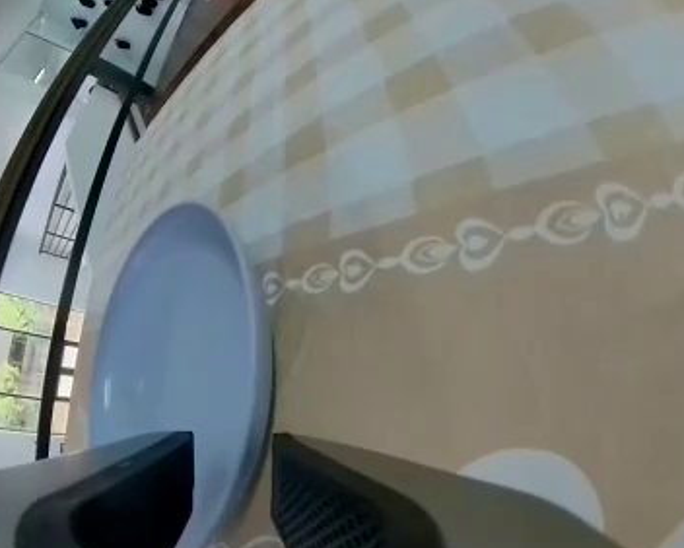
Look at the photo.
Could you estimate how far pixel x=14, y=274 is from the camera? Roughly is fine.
Approximately 127 in
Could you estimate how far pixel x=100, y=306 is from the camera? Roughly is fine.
Approximately 14 in
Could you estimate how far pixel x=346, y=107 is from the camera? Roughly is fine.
Approximately 7 in
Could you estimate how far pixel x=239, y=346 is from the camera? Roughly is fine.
Approximately 6 in
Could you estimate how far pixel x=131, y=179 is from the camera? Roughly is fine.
Approximately 18 in
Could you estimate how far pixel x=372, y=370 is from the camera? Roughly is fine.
Approximately 5 in
